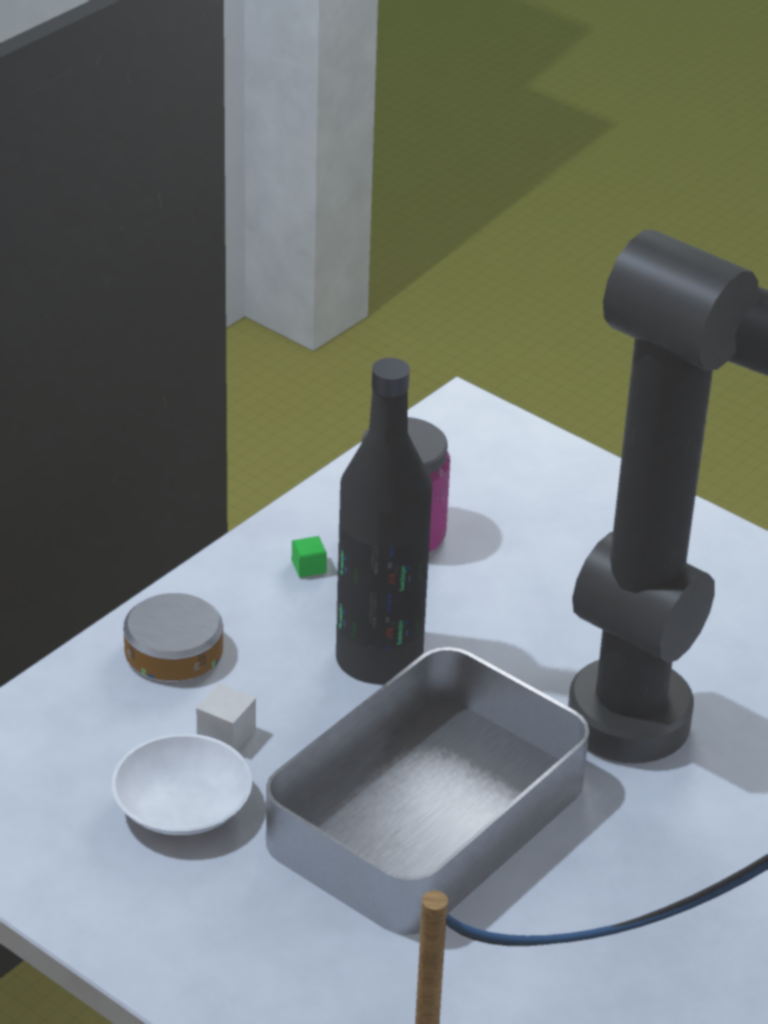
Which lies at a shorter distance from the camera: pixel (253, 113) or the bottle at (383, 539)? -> The bottle at (383, 539)
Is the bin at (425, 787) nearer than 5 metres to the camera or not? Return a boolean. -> True
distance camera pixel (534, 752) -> 2.2 metres
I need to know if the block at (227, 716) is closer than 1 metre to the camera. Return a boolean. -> False
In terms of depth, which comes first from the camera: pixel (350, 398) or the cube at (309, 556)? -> The cube at (309, 556)
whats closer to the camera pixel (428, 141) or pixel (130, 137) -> Pixel (130, 137)
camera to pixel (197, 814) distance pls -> 2.1 metres
